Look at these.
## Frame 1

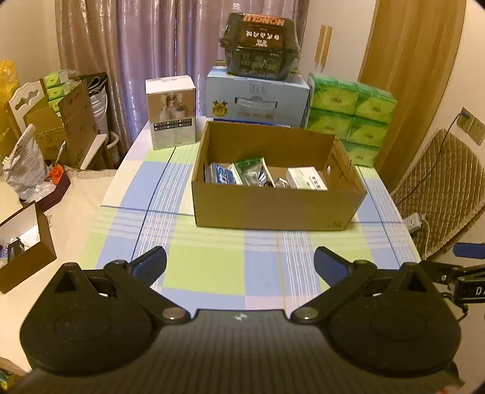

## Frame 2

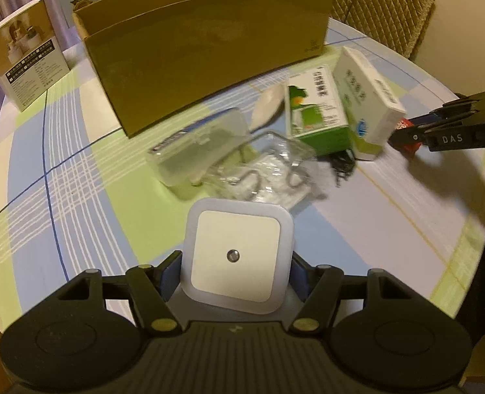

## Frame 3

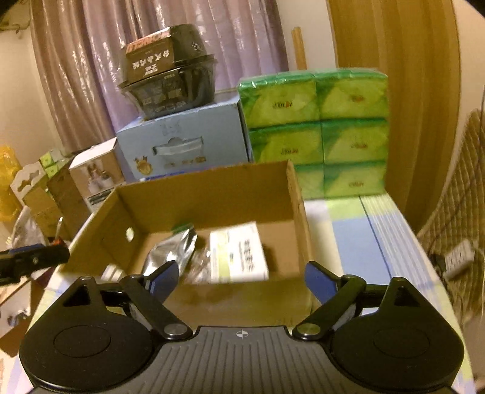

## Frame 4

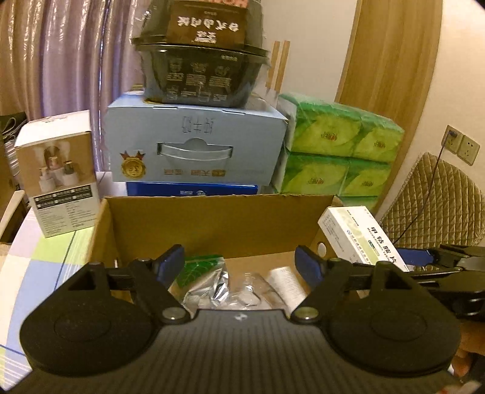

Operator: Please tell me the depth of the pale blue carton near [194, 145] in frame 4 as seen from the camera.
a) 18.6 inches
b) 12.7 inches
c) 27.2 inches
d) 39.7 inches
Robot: b
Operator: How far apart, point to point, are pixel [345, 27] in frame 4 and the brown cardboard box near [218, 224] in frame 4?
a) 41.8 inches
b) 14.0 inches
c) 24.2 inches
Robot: c
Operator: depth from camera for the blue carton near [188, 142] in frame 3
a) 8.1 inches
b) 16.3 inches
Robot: b
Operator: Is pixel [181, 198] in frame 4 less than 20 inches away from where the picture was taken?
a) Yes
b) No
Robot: a
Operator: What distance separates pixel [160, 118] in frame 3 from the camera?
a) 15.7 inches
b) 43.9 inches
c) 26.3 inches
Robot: a
